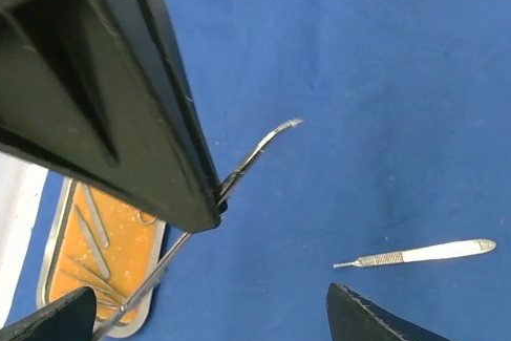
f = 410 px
Straight-line distance, gripper fingertips to the blue cloth at pixel 422,76?
=> about 31.7cm
